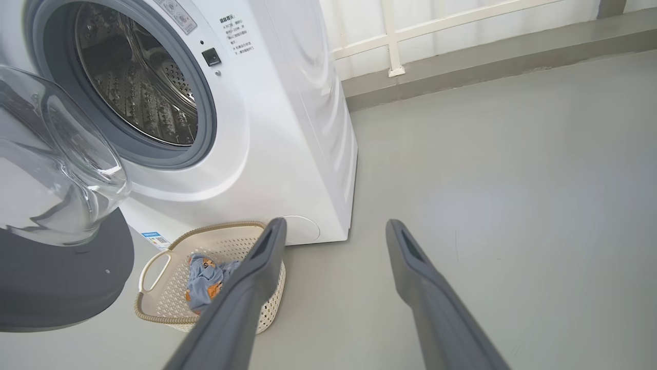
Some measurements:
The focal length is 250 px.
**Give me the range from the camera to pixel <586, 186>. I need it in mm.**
490 mm

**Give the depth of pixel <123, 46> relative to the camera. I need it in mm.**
533 mm

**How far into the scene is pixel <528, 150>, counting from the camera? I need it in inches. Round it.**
24 in

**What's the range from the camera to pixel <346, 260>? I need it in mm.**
552 mm

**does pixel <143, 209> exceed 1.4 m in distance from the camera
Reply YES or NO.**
NO

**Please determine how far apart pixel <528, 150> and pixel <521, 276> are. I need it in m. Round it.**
0.36 m

